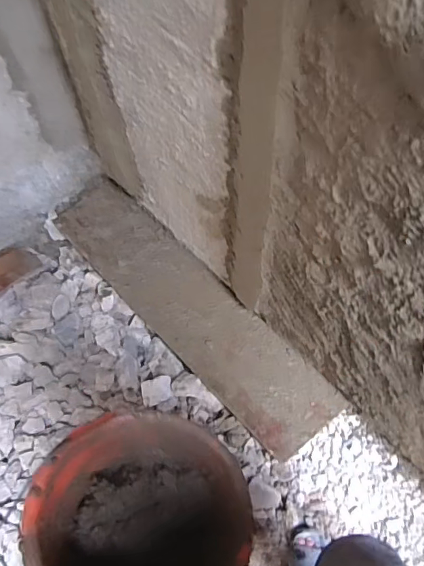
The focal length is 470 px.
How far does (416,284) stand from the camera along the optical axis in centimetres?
84.7

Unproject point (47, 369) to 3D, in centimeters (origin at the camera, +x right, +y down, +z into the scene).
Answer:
(-60.5, 33.0, 172.8)

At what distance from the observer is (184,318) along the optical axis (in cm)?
166.9

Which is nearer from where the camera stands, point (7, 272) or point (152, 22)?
point (152, 22)

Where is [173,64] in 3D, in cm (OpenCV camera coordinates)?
(-8.2, -46.4, 110.8)

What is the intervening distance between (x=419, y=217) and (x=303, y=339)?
741 mm

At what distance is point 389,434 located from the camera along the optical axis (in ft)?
4.398

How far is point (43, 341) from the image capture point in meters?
1.768

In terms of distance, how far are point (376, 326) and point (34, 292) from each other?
1.385 m

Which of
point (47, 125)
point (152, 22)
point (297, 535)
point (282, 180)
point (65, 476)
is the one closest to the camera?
point (65, 476)

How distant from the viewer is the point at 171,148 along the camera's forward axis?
54.54 inches

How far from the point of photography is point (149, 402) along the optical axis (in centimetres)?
155.4

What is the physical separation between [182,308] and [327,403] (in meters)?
0.599

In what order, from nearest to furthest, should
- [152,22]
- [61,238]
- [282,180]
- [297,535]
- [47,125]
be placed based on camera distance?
[282,180], [152,22], [297,535], [47,125], [61,238]

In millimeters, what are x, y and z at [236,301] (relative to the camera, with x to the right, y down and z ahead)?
(86, 78, 1672)

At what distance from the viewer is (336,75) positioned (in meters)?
0.722

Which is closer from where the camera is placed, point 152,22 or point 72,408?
point 152,22

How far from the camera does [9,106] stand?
165.9 cm

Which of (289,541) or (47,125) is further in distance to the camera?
(47,125)

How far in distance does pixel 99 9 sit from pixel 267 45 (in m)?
0.646

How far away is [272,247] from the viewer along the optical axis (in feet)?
3.904

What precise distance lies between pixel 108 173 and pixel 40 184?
281mm

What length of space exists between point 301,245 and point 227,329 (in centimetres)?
61.4
